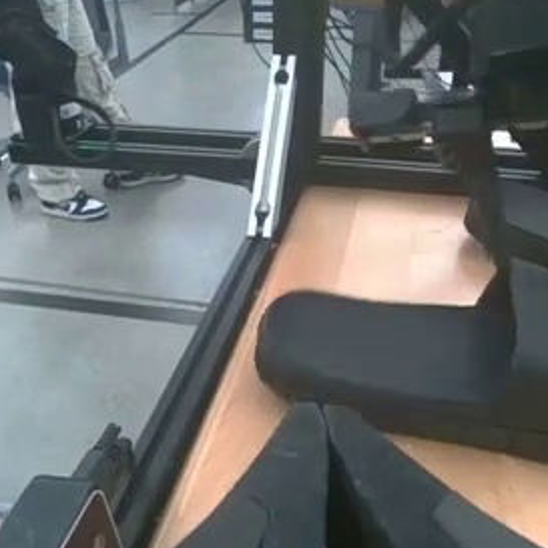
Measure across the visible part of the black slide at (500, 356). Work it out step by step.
Real size ≈ 9.6 cm
Opposite edges: (483, 446), (520, 261)
Size in pixels = sqrt((520 - 483)^2 + (446 - 261)^2) = 189 px
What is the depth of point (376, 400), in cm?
31.1
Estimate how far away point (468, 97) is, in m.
0.320
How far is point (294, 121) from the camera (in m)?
0.533
